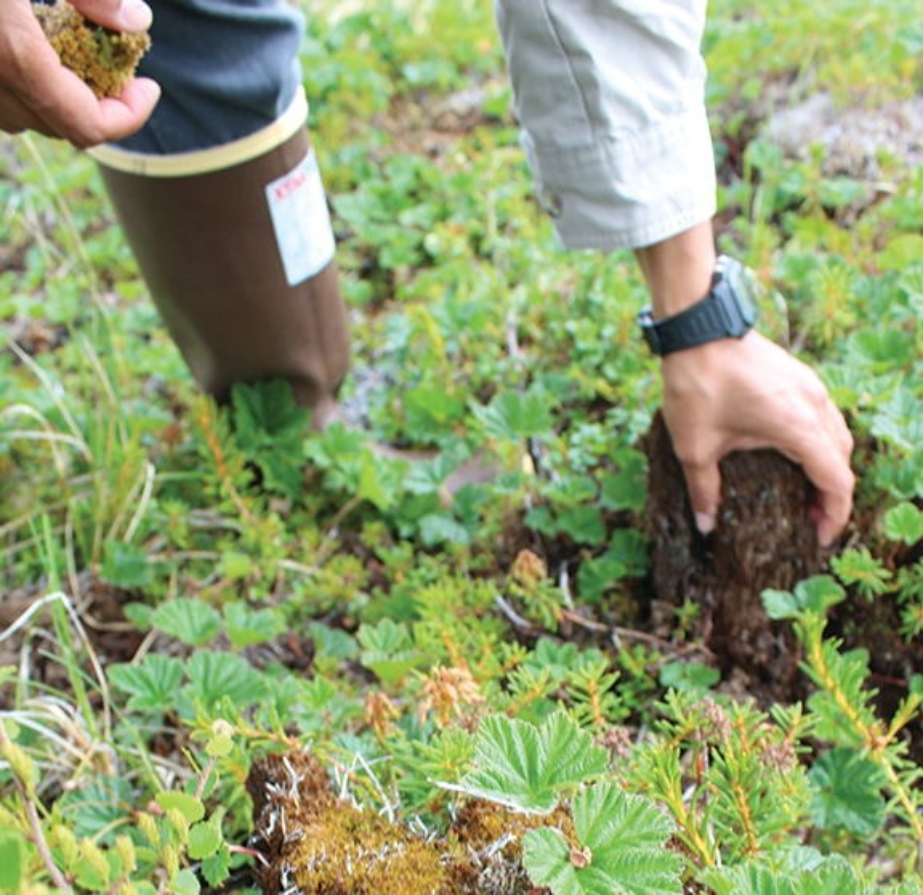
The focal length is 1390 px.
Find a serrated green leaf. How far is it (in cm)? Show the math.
Location: (532, 761)
Edge pixels: (465, 775), (606, 753)
Apparent size = √((606 - 465)² + (775 - 753)²) = 143 px
True size ≈ 6.7 cm
Depth = focal length × true size / apparent size = 1390 × 6.7 / 143 = 65.1 cm
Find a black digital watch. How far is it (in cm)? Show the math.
Location: (707, 313)
Edge pixels: (649, 345), (755, 284)
Apparent size = √((755 - 649)² + (345 - 284)²) = 122 px
True size ≈ 7.8 cm
Depth = focal length × true size / apparent size = 1390 × 7.8 / 122 = 88.9 cm
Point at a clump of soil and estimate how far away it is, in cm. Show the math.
Location: (734, 555)
Edge pixels: (657, 414), (776, 700)
Apparent size = √((776 - 657)² + (700 - 414)²) = 310 px
True size ≈ 20.4 cm
Depth = focal length × true size / apparent size = 1390 × 20.4 / 310 = 91.5 cm
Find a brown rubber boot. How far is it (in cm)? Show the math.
Location: (241, 259)
Edge pixels: (180, 156), (330, 419)
Apparent size = √((330 - 180)² + (419 - 156)²) = 303 px
True size ≈ 23.4 cm
Depth = focal length × true size / apparent size = 1390 × 23.4 / 303 = 107.3 cm
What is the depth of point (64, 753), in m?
0.888
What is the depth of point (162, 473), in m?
1.129
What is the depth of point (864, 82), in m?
1.426
